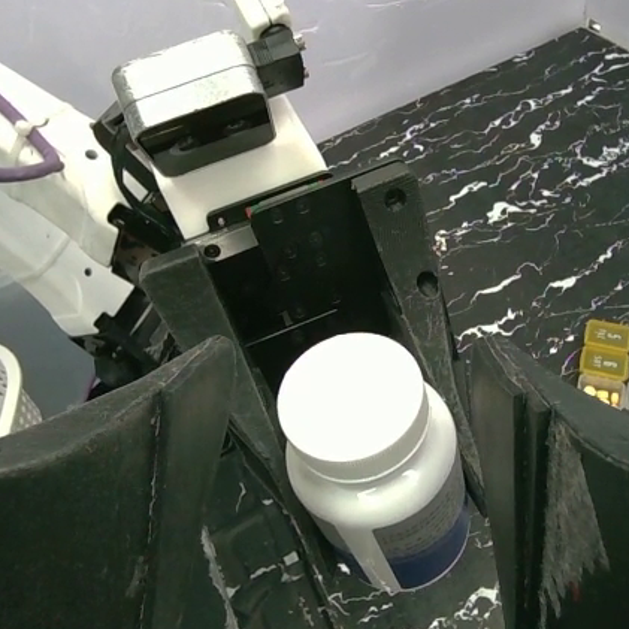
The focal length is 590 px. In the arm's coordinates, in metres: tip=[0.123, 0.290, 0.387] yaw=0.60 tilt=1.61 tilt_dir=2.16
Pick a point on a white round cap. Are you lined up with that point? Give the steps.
White round cap: at (350, 401)
Where the gripper would land if lowered straight down: (358, 368)
Gap right in the picture ≈ -0.002 m
Gap up in the picture ≈ -0.010 m
Picture right, in the arm's axes = (cos(yaw), sin(yaw)) = (cos(0.60), sin(0.60)) = (0.825, 0.565)
Picture up, in the arm's axes = (-sin(yaw), cos(yaw)) = (-0.565, 0.825)
Move = gap right × picture right + gap up × picture up = -0.002 × (0.825, 0.565) + (-0.010) × (-0.565, 0.825) = (0.004, -0.009) m
Target = tip + move = (0.123, 0.290) + (0.004, -0.009) = (0.127, 0.281) m
Distance to move = √(0.004² + (-0.009)²) = 0.010 m
Lined up (within 0.02 m)? 0.010 < 0.02, so yes
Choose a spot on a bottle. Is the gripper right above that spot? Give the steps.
Bottle: at (374, 468)
Where the gripper would land if lowered straight down: (358, 368)
Gap right in the picture ≈ 0.003 m
Gap up in the picture ≈ -0.025 m
Picture right, in the arm's axes = (cos(yaw), sin(yaw)) = (cos(0.60), sin(0.60)) = (0.825, 0.565)
Picture up, in the arm's axes = (-sin(yaw), cos(yaw)) = (-0.565, 0.825)
Move = gap right × picture right + gap up × picture up = 0.003 × (0.825, 0.565) + (-0.025) × (-0.565, 0.825) = (0.017, -0.019) m
Target = tip + move = (0.123, 0.290) + (0.017, -0.019) = (0.140, 0.271) m
Distance to move = √(0.017² + (-0.019)²) = 0.025 m
Lined up (within 0.02 m)? 0.025 ≥ 0.02, so no
